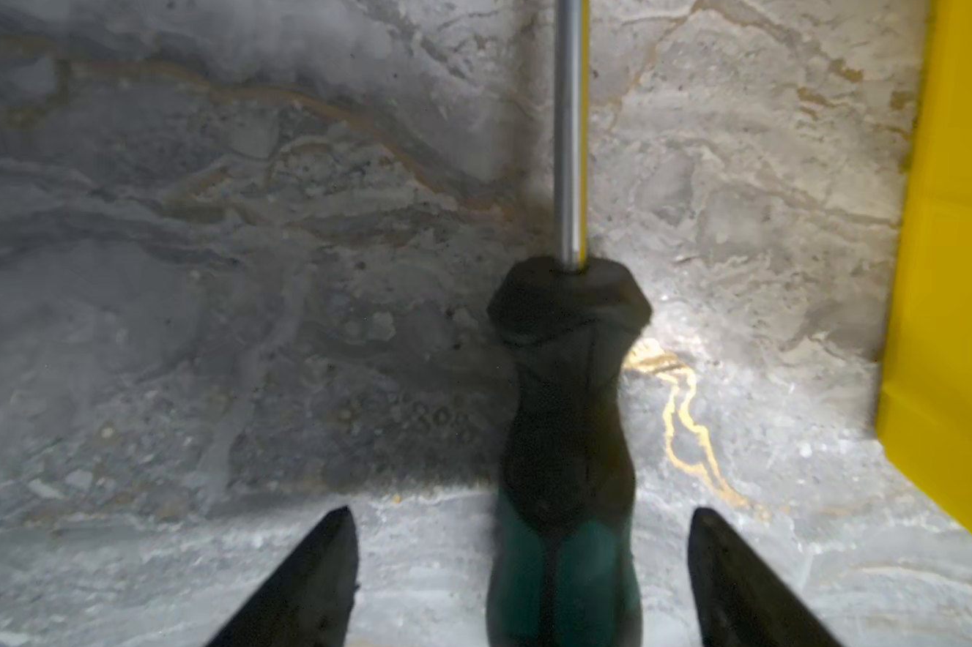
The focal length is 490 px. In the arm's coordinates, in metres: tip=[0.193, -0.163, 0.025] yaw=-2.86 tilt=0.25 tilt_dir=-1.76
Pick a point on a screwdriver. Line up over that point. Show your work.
Screwdriver: at (569, 309)
Going straight down, the gripper lands at: (525, 554)
Gap right in the picture ~ 0.007 m
Gap up in the picture ~ 0.047 m
Picture right, in the arm's axes = (cos(yaw), sin(yaw)) = (cos(-2.86), sin(-2.86)) = (-0.961, -0.278)
Picture up, in the arm's axes = (-sin(yaw), cos(yaw)) = (0.278, -0.961)
Move = gap right * picture right + gap up * picture up = 0.007 * (-0.961, -0.278) + 0.047 * (0.278, -0.961) = (0.006, -0.047) m
Target = tip + move = (0.193, -0.163) + (0.006, -0.047) = (0.199, -0.210) m
Length of the move = sqrt(0.006**2 + (-0.047)**2) = 0.047 m
Already lined up (within 0.02 m)? 0.047 >= 0.02, so no
